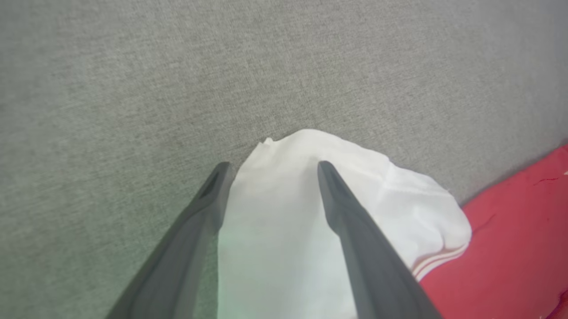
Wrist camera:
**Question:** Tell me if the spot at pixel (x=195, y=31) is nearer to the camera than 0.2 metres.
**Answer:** Yep.

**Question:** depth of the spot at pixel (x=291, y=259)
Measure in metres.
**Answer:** 0.112

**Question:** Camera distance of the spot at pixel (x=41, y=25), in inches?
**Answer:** 4.3

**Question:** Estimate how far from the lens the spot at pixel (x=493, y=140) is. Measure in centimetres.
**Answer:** 19.1

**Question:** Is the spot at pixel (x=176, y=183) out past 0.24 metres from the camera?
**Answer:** Nope.

